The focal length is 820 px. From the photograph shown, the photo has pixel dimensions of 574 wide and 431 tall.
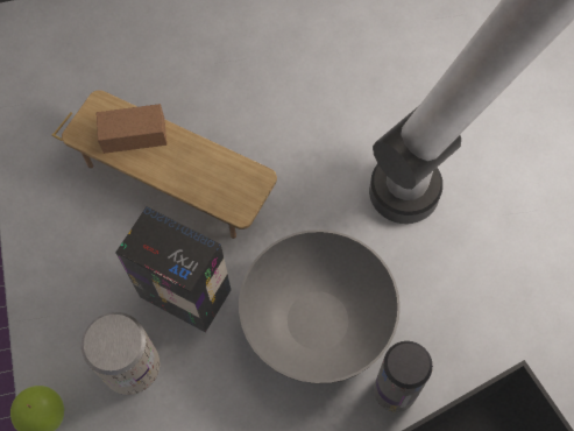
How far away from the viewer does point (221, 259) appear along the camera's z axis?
0.945 metres

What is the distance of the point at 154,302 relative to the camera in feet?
3.386

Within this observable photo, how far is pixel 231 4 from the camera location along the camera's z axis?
1247 millimetres

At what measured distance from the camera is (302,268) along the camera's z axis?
3.433ft

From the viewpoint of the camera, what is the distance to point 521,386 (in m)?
0.922

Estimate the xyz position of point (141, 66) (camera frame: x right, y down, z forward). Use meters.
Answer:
(-0.214, -0.218, 1.202)

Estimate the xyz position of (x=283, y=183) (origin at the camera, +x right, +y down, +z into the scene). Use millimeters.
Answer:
(-5, -44, 1119)

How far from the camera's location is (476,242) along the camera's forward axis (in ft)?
3.537

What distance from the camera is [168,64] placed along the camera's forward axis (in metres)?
1.203

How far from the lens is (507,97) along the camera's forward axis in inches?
46.09

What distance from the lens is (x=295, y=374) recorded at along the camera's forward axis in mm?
968

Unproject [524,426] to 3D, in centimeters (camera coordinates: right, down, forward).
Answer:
(28.4, 25.3, 97.3)
